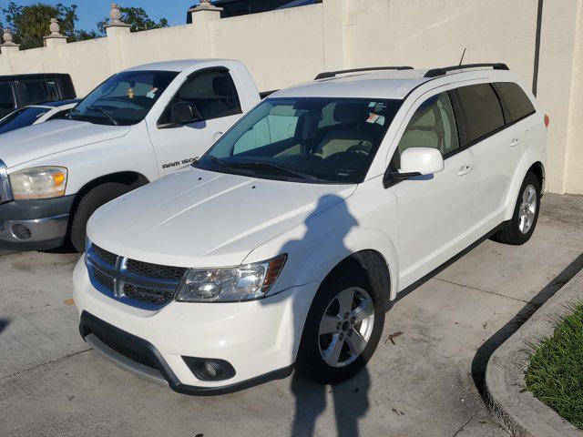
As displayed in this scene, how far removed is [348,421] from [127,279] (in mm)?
1469

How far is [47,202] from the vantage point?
525 cm

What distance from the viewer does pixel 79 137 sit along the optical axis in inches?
220

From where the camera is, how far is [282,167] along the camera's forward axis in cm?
403

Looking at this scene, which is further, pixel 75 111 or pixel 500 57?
pixel 500 57

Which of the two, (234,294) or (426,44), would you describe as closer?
(234,294)

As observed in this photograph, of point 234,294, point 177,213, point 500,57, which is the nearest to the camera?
point 234,294

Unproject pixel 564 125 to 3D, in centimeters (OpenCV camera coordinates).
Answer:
(354, -121, 757)

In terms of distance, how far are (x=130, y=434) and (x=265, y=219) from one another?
1.42 meters

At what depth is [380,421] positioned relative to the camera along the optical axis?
10.7ft

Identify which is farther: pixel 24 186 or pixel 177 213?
pixel 24 186

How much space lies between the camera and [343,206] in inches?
135

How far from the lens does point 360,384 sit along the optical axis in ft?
11.9

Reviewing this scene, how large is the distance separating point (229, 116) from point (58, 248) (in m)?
2.35

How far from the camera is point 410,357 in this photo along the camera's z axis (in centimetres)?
390

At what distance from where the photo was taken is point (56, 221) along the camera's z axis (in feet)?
17.4

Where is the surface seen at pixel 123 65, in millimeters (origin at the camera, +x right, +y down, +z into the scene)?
(-4627, -4226, 16047)

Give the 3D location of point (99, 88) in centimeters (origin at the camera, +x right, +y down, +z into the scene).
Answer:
(-224, -151, 680)

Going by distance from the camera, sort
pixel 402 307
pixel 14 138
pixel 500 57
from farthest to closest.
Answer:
1. pixel 500 57
2. pixel 14 138
3. pixel 402 307

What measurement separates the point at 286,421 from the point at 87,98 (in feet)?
15.9

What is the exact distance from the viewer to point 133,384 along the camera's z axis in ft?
12.3

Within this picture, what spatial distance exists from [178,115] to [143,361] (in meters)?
3.23

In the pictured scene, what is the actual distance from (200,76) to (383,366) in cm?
404
